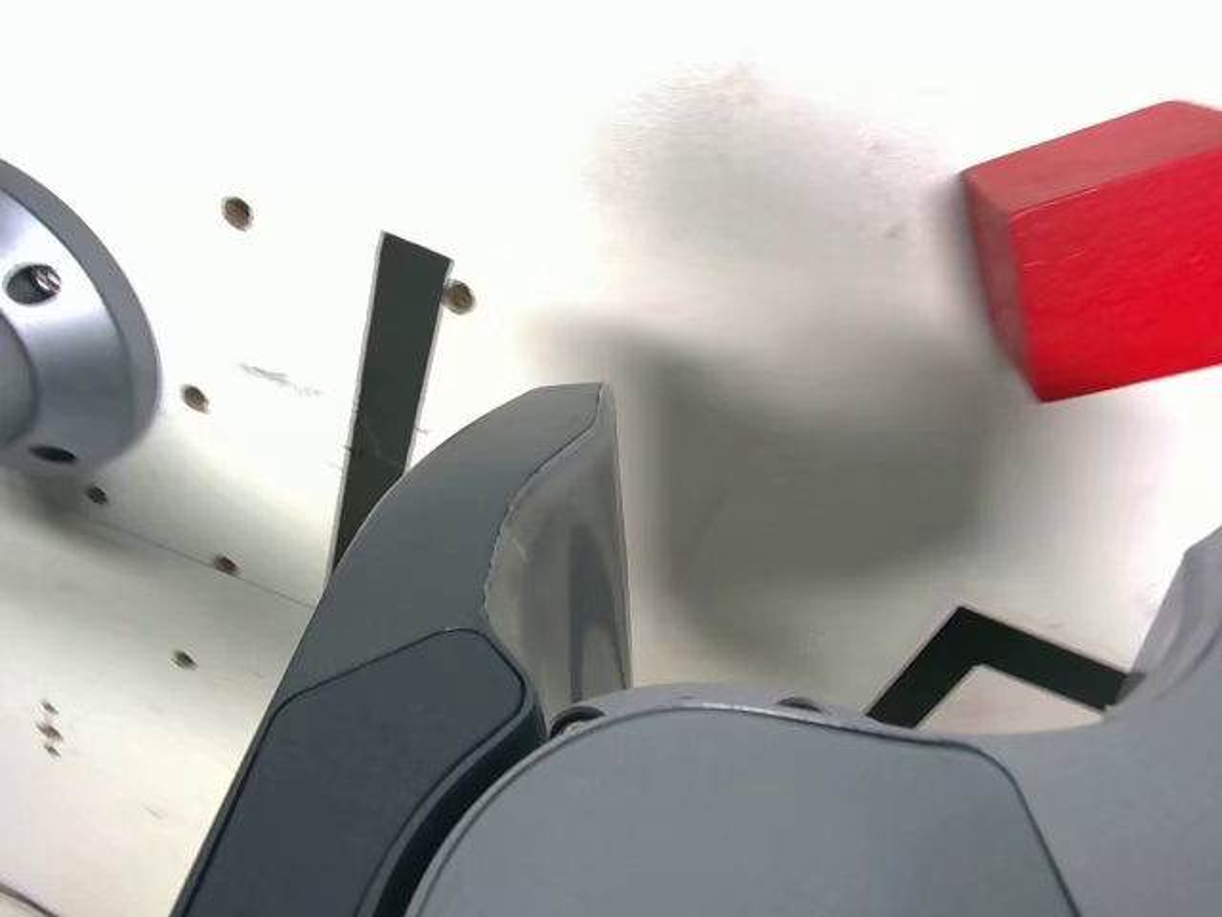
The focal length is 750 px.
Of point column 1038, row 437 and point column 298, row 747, point column 298, row 747 is higher.
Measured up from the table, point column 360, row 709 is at 5.6 inches.
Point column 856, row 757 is 5.7 inches above the table.
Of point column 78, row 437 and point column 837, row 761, point column 837, row 761 is higher.
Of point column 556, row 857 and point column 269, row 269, point column 556, row 857 is higher.
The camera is 7.2 inches above the table.
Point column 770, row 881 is 6.1 inches above the table.
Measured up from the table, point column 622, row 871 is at 6.1 inches.
